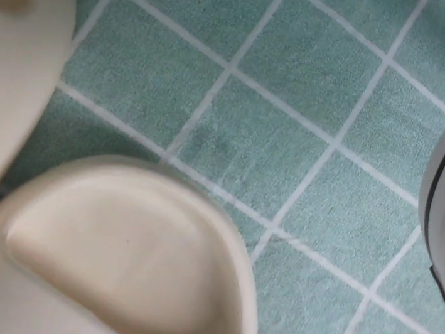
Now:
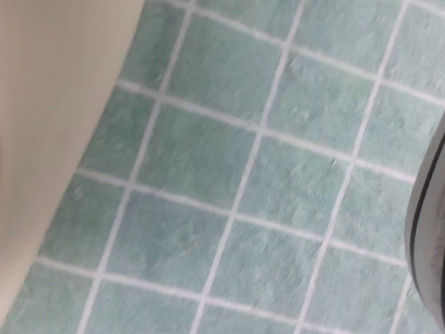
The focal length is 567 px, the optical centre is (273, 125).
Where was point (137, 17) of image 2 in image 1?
out of view
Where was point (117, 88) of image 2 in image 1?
out of view
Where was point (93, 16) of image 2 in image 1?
out of view
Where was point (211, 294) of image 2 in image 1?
out of view
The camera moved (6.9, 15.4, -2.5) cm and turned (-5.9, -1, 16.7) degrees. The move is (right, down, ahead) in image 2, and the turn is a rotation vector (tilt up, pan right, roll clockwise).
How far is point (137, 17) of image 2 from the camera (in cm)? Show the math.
Match in image 1: out of view, so can't triangulate
Estimated depth ≈ 23.4 cm
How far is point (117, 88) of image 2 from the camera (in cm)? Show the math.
Match in image 1: out of view, so can't triangulate
Estimated depth ≈ 25.2 cm
